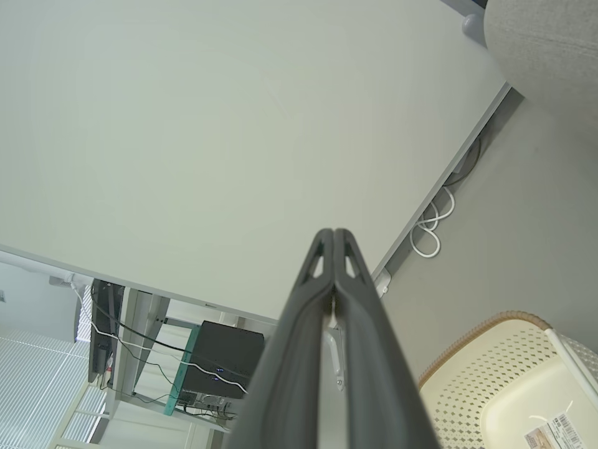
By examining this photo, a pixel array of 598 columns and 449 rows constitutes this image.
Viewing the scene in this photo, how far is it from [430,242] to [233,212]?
54.8cm

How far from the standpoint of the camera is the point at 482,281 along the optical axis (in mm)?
617

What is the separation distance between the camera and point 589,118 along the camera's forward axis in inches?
9.31

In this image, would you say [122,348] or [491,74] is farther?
[122,348]

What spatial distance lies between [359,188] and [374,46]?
32.0cm

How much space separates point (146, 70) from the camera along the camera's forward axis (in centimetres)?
63.0

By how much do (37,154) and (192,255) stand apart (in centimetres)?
41.1

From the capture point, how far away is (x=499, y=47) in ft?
1.043

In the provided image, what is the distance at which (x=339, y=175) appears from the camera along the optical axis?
753mm

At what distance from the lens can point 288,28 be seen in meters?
0.585

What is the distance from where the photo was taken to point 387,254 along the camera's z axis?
888mm

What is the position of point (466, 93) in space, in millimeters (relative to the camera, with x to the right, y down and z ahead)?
(376, -297, 642)

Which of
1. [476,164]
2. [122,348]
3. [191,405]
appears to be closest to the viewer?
[476,164]

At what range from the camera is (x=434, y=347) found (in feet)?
2.270

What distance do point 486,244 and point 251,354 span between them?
2004 millimetres

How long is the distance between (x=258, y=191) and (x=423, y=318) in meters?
0.534

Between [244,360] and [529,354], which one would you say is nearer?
[529,354]

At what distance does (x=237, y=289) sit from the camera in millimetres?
962

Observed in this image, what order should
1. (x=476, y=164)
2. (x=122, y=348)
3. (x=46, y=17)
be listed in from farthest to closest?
(x=122, y=348)
(x=476, y=164)
(x=46, y=17)

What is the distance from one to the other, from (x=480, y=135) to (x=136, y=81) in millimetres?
826

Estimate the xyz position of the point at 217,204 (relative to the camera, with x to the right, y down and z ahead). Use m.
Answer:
(-0.204, -0.049, 0.800)

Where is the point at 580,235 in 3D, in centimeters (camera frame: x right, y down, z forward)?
(47.4, 1.9, 45.0)

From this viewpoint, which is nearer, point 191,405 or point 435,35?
point 435,35
